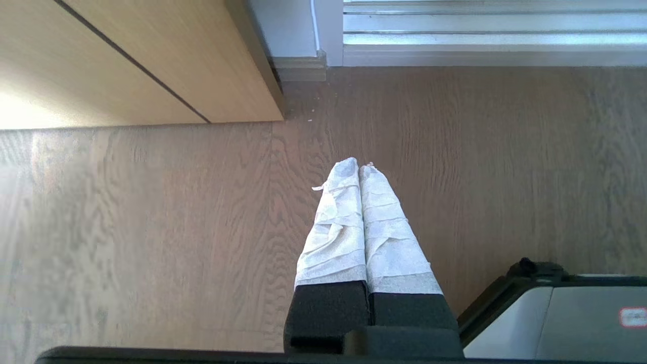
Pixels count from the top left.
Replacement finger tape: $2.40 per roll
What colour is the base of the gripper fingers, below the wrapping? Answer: Black
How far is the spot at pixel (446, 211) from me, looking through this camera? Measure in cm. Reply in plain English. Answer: Looks like 66.6 centimetres.
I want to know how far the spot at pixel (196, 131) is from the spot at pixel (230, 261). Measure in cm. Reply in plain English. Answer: It comes to 27.8 centimetres.
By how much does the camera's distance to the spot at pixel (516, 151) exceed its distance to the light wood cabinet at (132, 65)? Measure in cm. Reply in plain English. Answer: About 23.9 centimetres.
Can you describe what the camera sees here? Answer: The camera looks down at a brown wood-grain floor, with a pair of gripper fingers wrapped in pale tape in the middle. A piece of light wood furniture stands at the upper left, and a white slatted panel or frame runs along the upper right. Part of a grey and black object shows at the lower right.
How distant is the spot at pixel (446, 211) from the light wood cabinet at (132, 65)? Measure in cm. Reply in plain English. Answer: About 59.2 centimetres, straight-line.
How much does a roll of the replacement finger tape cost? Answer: A roll of the replacement finger tape costs $2.40.
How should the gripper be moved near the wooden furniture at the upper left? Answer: Move it slowly and keep the fingers clear of the corner so neither gets knocked or scratched.
